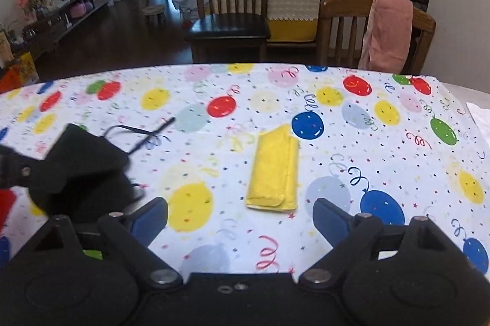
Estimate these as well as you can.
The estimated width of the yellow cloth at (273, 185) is 4 cm.
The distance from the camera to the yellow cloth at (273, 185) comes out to 21 cm.
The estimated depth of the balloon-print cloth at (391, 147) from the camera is 26 cm.
